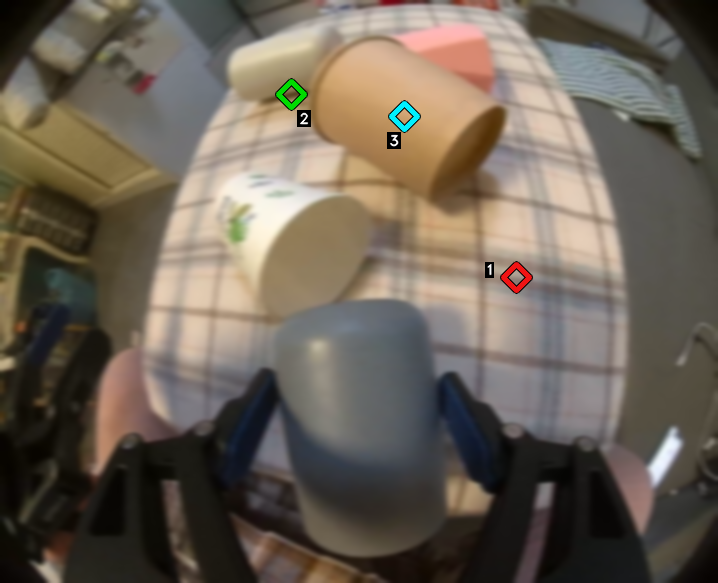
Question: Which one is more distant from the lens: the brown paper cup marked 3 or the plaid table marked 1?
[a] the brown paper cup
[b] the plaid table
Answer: b

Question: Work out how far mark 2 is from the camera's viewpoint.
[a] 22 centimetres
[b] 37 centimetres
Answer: a

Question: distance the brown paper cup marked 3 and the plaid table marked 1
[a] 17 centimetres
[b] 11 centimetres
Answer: b

